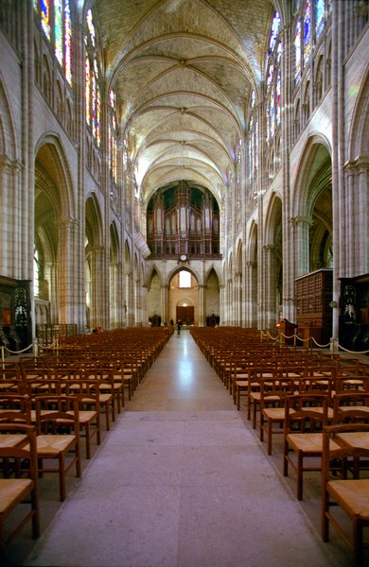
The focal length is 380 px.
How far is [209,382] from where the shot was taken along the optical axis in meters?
9.20

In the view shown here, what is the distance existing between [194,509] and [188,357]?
1239 cm

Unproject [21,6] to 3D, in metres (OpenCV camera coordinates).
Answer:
(-5.33, -9.06, 12.53)

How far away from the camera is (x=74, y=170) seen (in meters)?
18.9

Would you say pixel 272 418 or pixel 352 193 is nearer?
pixel 272 418

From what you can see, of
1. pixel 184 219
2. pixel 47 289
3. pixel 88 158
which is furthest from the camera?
pixel 184 219

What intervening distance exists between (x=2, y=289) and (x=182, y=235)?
3976 cm

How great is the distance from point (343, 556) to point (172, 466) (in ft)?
5.97

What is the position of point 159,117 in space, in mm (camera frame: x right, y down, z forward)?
(-2355, -15596, 36062)

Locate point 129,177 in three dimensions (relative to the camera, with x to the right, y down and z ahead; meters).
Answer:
(-5.29, -10.18, 36.72)

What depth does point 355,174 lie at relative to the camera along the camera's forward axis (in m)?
12.2

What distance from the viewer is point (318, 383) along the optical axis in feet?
17.0

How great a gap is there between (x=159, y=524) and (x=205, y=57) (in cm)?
3084

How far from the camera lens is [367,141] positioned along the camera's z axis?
11.9 m

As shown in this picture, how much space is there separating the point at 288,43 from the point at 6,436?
21.5m

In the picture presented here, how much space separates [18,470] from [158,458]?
1445 millimetres

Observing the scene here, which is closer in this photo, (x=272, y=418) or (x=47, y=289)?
(x=272, y=418)

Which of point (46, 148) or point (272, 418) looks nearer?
point (272, 418)

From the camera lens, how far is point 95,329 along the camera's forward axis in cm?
2284

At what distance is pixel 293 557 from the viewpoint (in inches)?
96.9

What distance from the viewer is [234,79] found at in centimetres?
2950

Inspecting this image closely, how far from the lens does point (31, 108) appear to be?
12.9m

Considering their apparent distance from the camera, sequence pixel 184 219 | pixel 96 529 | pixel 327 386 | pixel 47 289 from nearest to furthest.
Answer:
pixel 96 529, pixel 327 386, pixel 47 289, pixel 184 219
